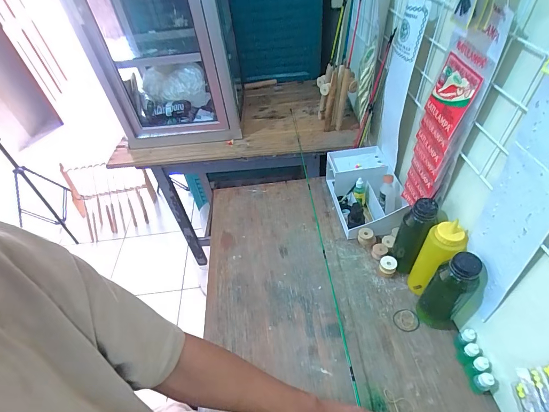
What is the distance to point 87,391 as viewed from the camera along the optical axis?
22.4cm

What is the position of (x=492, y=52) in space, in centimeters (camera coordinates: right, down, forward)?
(28.5, -20.1, 39.4)

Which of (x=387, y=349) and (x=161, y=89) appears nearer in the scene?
(x=387, y=349)

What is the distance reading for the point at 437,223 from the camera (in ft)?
1.79

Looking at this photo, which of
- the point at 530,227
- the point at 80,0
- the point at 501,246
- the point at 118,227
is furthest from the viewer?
the point at 118,227

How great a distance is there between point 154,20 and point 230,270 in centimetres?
94.0

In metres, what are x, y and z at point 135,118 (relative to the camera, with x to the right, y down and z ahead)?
(-0.410, -0.258, 0.884)

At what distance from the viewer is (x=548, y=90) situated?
317 mm

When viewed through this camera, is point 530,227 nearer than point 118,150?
Yes

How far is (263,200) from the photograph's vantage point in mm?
862

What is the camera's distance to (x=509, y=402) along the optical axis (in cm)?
47.5

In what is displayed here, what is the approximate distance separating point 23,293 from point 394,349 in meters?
0.58

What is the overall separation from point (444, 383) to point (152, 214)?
167.8 centimetres

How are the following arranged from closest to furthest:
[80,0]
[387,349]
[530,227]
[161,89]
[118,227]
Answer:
[530,227], [387,349], [80,0], [161,89], [118,227]

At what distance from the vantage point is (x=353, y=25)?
2.963 feet

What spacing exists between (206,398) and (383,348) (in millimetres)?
352

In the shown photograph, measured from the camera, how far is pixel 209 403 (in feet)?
1.23

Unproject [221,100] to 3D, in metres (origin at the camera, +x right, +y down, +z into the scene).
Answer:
(-0.165, -0.330, 0.937)

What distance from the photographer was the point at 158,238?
5.767 ft

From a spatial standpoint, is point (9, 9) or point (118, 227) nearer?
point (118, 227)

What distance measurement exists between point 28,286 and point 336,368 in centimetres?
50.9

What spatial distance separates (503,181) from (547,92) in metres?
0.13

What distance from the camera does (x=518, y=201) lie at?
1.256ft
